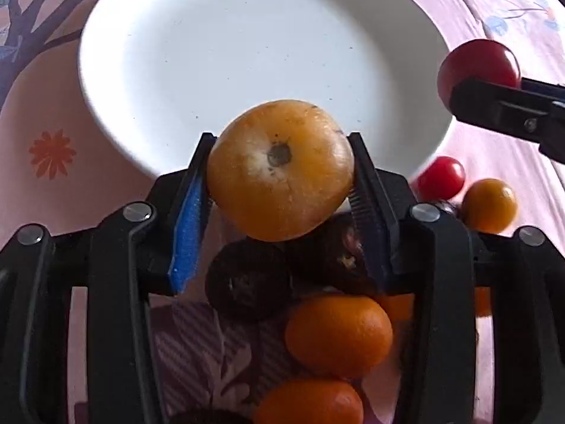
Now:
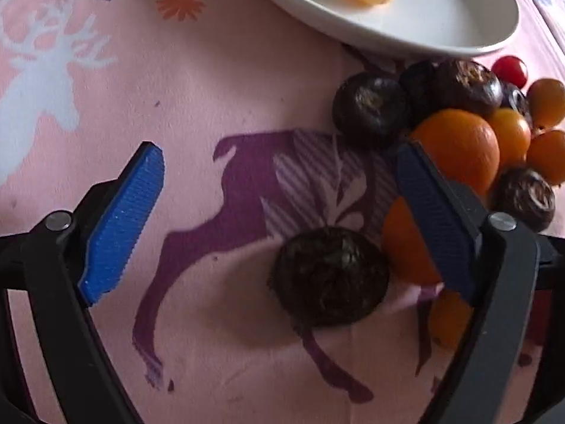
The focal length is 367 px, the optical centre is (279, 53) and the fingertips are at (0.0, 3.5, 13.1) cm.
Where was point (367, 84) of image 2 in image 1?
[239, 276]
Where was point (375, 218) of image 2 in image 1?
[261, 385]
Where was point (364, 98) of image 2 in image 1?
[236, 287]
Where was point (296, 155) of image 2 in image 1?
[176, 333]
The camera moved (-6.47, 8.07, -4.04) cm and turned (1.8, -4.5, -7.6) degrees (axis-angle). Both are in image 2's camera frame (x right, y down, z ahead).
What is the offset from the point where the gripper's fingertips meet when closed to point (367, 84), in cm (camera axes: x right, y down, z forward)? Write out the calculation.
Match in image 1: (239, 276)
Lens distortion: too large to triangulate
Depth by eye ≈ 18.7 cm
Right of the camera = (x - centre x) × depth / focal length = (367 - 279) × 18.7 / 367 = 4.5 cm
Down from the camera = (y - centre y) × depth / focal length = (84 - 53) × 18.7 / 367 = 1.6 cm
Offset = (right, down, depth) - fingertips = (4.5, 1.6, 18.7) - (0.0, 3.5, 13.1) = (4.5, -1.9, 5.6) cm
Is that point where the fingertips would close? no
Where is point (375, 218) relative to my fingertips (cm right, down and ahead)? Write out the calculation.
Match in image 1: (261, 385)
Lens distortion: too large to triangulate
Depth by eye ≈ 15.4 cm
Right of the camera ≈ 4.5 cm
Down from the camera ≈ 7.7 cm
Offset = (right, down, depth) - fingertips = (4.5, 7.7, 15.4) - (0.0, 3.5, 13.1) = (4.5, 4.2, 2.3) cm
Is that point where the fingertips would close? no
